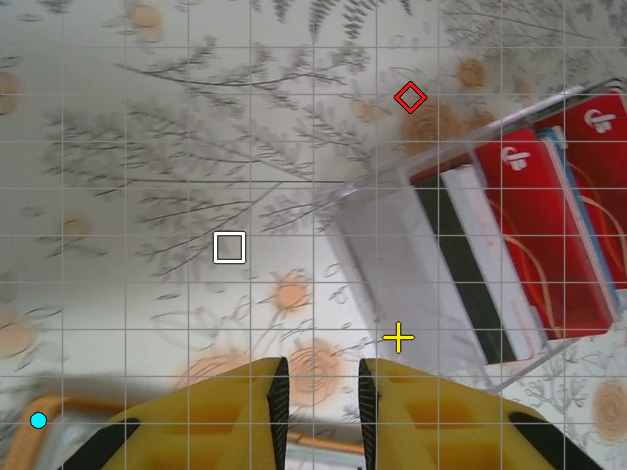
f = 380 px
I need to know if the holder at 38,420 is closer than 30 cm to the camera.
yes

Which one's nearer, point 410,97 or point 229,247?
point 229,247

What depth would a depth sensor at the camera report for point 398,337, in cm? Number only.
19.1

